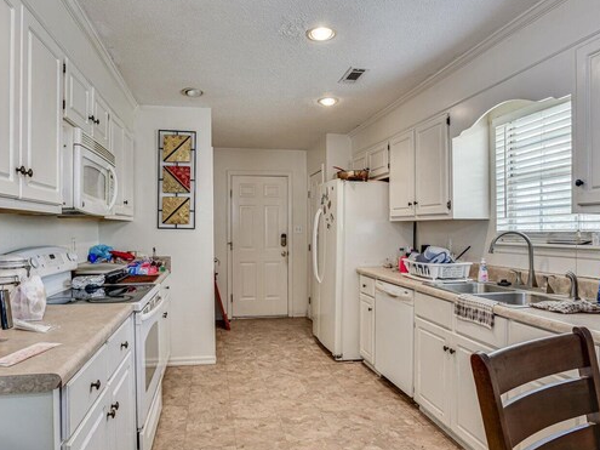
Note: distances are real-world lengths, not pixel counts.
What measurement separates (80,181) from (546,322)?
84.5 inches

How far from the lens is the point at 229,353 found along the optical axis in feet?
13.7

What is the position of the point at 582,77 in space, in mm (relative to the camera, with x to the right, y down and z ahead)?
(1261, -661, 1862)

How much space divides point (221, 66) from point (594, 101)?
215 centimetres

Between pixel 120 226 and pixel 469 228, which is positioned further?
pixel 120 226

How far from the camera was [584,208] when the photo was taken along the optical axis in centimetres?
188

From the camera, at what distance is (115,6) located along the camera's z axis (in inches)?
80.9

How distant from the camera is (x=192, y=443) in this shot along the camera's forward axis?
2459 mm

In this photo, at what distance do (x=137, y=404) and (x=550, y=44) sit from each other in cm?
272

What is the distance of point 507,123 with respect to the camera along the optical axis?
272 centimetres

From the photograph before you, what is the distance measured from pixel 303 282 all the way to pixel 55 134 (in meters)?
4.47

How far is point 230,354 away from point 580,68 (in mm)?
3576

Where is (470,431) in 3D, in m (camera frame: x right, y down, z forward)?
(0.88, 1.06, 2.21)

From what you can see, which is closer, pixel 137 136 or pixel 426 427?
pixel 426 427

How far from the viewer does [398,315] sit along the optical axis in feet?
10.1

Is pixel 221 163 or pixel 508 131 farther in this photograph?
pixel 221 163

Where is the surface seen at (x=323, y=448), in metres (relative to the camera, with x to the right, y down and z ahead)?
(0.13, 1.26, 2.41)

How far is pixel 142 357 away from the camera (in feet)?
7.08

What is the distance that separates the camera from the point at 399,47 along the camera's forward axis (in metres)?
2.56

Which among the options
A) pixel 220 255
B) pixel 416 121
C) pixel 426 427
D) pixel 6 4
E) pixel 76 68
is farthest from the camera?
pixel 220 255

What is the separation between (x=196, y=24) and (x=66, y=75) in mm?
741

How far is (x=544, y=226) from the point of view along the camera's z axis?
247 centimetres

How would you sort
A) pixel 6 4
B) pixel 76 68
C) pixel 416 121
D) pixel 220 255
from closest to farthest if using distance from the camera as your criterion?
pixel 6 4
pixel 76 68
pixel 416 121
pixel 220 255
